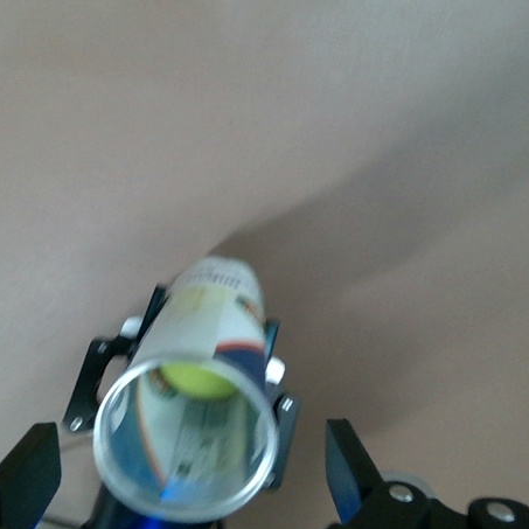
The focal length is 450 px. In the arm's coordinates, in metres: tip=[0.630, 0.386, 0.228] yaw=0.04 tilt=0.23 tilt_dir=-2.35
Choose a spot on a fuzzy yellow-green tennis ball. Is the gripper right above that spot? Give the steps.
Fuzzy yellow-green tennis ball: at (190, 378)
Spot straight below the gripper: (252, 263)
Gap right in the image ≈ -0.013 m
Gap up in the image ≈ -0.010 m
Image right, in the arm's axes = (cos(yaw), sin(yaw)) = (cos(0.04), sin(0.04)) = (0.999, 0.040)
Image up, in the arm's axes = (-sin(yaw), cos(yaw)) = (-0.040, 0.999)
Move = gap right × image right + gap up × image up = -0.013 × (0.999, 0.040) + (-0.010) × (-0.040, 0.999) = (-0.013, -0.011) m
New position = tip + move = (0.630, 0.386) + (-0.013, -0.011) = (0.617, 0.375) m
Length of the move = √((-0.013)² + (-0.011)²) = 0.017 m
Lined up (within 0.02 m)? 0.017 < 0.02, so yes
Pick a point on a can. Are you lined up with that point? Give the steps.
Can: at (186, 430)
Spot straight below the gripper: (252, 263)
Gap right in the image ≈ -0.013 m
Gap up in the image ≈ -0.029 m
Image right, in the arm's axes = (cos(yaw), sin(yaw)) = (cos(0.04), sin(0.04)) = (0.999, 0.040)
Image up, in the arm's axes = (-sin(yaw), cos(yaw)) = (-0.040, 0.999)
Move = gap right × image right + gap up × image up = -0.013 × (0.999, 0.040) + (-0.029) × (-0.040, 0.999) = (-0.012, -0.029) m
New position = tip + move = (0.630, 0.386) + (-0.012, -0.029) = (0.618, 0.357) m
Length of the move = √((-0.012)² + (-0.029)²) = 0.031 m
Lined up (within 0.02 m)? 0.031 ≥ 0.02, so no
